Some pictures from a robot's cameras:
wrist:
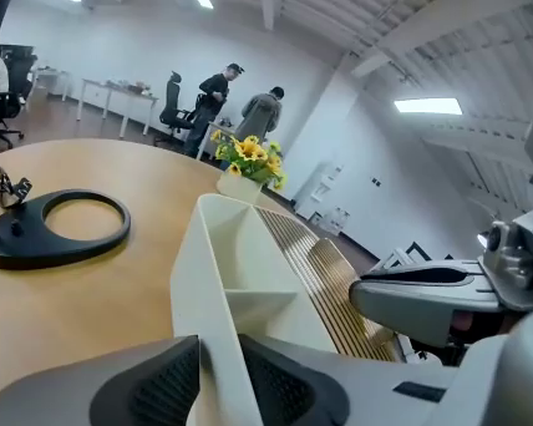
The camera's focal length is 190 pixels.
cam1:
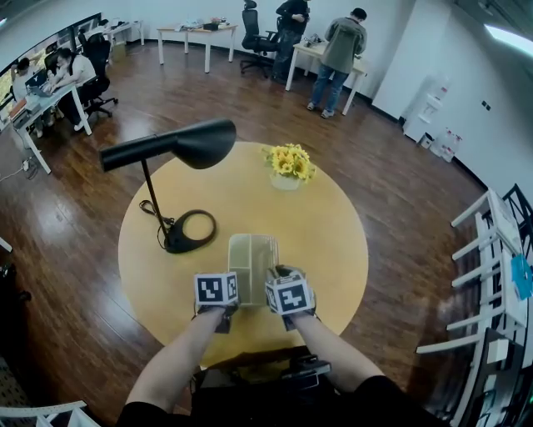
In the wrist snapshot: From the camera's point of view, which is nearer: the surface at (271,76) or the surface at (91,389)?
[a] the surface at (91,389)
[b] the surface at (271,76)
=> a
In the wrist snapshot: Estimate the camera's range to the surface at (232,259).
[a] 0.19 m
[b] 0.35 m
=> a
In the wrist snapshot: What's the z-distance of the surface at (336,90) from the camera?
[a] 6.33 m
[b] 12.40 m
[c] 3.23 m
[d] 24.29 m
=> c
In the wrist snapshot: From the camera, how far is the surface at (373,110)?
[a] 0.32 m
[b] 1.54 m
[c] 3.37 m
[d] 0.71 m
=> c
